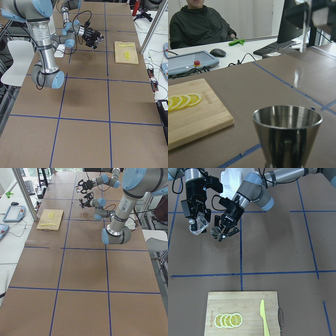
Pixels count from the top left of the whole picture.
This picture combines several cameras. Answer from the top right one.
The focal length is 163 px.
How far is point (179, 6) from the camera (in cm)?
207.0
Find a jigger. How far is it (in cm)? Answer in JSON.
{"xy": [287, 135], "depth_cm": 10.0}
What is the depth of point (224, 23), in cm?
162.4
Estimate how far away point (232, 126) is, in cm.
38.2
